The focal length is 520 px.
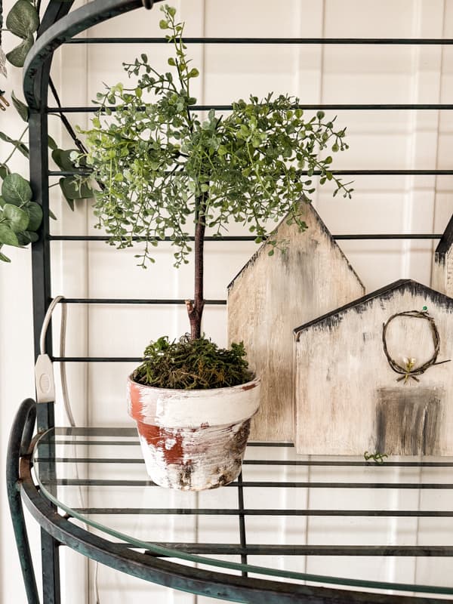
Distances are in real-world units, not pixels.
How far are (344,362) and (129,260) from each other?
0.41 m

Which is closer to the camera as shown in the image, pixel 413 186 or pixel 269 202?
pixel 269 202

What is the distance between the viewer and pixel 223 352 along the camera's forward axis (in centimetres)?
71

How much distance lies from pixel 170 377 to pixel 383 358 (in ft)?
1.04

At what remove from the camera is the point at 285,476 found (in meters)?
0.75

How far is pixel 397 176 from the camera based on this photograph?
89 cm

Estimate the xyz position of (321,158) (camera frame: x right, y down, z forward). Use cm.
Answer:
(16, -24, 88)

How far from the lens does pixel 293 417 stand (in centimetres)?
80

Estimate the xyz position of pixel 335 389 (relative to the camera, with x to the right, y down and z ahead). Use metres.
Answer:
(0.16, 0.13, 0.76)

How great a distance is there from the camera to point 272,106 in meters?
0.67

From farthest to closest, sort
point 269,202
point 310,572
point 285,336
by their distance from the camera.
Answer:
point 285,336, point 269,202, point 310,572

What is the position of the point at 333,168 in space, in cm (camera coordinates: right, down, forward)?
(18, -23, 89)

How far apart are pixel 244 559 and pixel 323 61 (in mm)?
767

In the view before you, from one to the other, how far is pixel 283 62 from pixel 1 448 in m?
0.84

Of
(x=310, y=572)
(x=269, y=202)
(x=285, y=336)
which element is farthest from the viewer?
(x=285, y=336)

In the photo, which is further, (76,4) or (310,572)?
(76,4)

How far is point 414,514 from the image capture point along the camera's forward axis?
66 cm

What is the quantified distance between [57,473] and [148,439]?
0.16 meters

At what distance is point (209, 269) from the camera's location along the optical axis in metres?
0.91

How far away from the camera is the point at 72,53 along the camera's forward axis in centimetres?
87

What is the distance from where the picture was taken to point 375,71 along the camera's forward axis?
873mm

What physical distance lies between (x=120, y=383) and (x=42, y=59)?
1.77 feet
